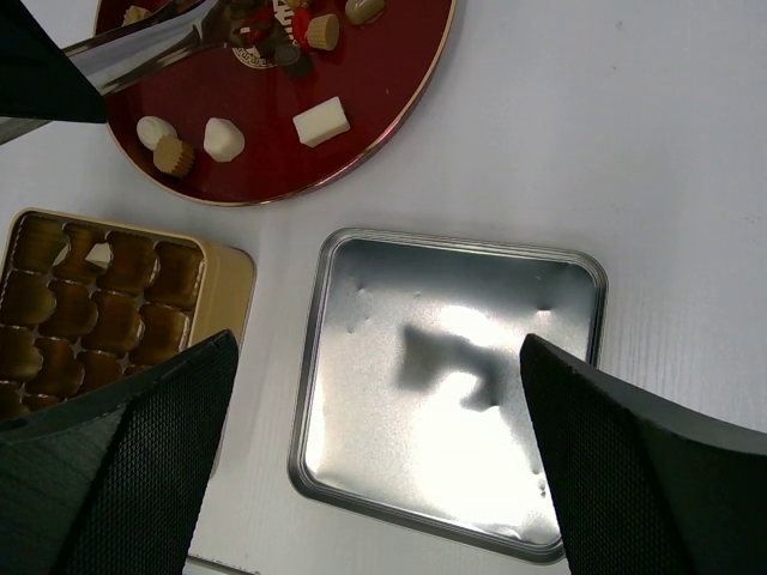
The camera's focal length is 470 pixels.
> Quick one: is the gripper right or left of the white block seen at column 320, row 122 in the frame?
right
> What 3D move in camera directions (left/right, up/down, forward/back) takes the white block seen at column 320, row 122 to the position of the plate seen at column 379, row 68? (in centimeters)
right by 4.1 cm, up by 4.3 cm, forward by 1.0 cm
